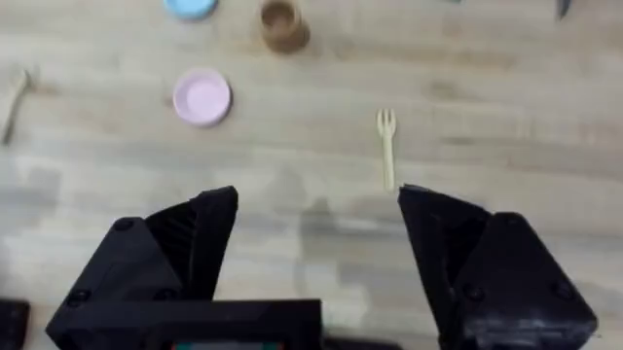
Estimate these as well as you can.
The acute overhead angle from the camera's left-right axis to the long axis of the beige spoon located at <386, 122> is 89 deg.
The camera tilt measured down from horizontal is 83 deg.
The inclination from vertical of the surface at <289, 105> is 90 deg.
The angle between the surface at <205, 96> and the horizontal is 3 deg.
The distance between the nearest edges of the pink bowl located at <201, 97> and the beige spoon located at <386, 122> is 20.1 centimeters.
